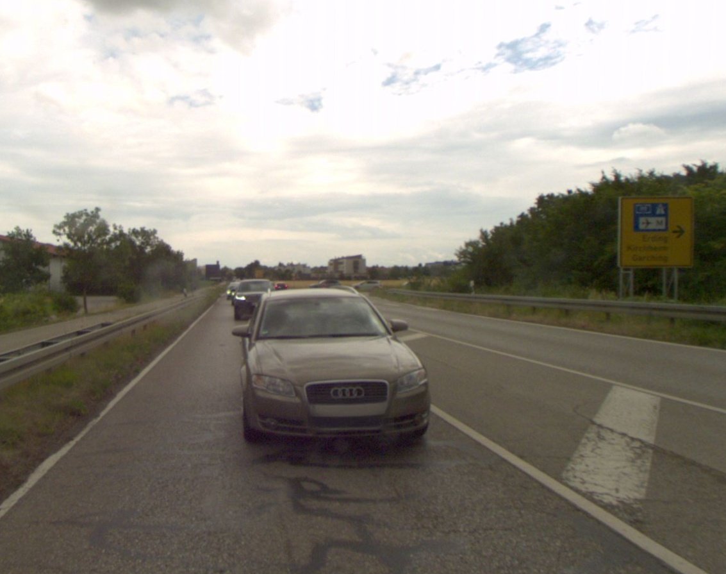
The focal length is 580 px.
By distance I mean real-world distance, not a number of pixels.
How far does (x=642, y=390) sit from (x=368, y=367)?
5249mm

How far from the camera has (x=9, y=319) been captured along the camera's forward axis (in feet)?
72.4

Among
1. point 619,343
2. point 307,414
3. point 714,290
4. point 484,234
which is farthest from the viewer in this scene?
point 484,234

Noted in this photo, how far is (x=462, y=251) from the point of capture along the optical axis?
45.5m

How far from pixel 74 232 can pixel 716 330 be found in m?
31.7

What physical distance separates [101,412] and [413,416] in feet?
13.7

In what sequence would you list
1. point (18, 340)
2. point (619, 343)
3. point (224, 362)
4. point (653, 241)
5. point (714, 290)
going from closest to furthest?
point (224, 362) → point (619, 343) → point (18, 340) → point (653, 241) → point (714, 290)

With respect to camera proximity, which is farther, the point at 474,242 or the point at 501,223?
the point at 501,223

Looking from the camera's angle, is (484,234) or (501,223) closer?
(484,234)

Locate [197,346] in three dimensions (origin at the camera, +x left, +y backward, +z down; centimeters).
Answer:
(447, -1483, 156)

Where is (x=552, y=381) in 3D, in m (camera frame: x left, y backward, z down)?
(-2.69, -9.80, 1.44)

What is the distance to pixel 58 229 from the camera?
32.1 m

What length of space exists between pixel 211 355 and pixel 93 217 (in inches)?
1012

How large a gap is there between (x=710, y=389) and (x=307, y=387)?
6.60 metres

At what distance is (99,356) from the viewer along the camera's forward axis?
1092 cm

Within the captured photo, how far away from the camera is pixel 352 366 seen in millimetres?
5534

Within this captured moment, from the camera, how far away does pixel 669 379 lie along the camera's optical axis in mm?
10033

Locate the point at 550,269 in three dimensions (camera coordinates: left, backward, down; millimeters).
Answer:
(-9016, -33413, -902)

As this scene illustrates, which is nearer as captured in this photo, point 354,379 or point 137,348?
point 354,379

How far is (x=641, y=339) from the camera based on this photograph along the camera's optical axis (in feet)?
48.9

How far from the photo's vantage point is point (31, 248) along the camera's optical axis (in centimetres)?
6871

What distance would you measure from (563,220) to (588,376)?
79.2 ft

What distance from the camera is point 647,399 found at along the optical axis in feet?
27.9
